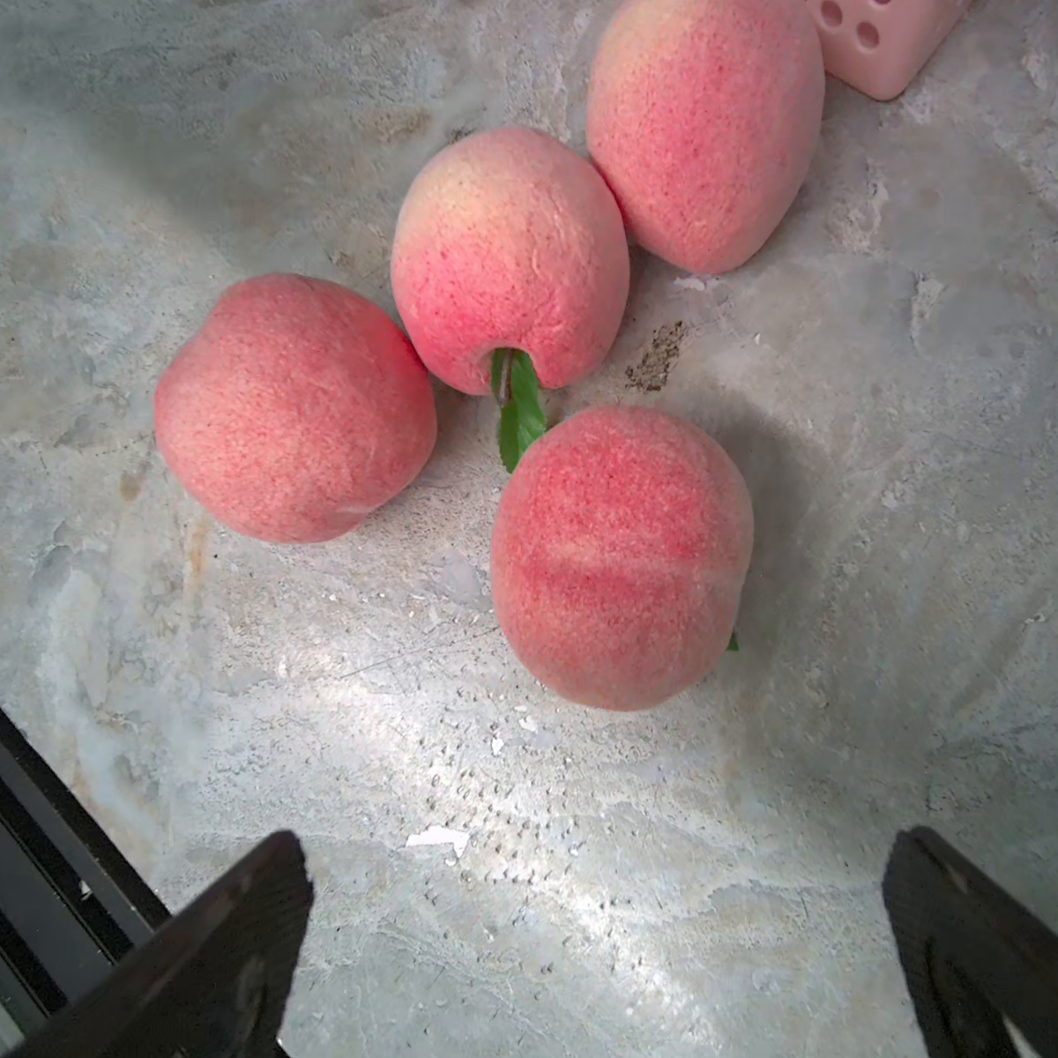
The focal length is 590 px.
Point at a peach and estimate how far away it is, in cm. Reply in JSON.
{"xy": [293, 398], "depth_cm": 16.1}
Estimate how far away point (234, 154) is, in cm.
26.1
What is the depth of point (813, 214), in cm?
21.3
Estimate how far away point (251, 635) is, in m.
0.223
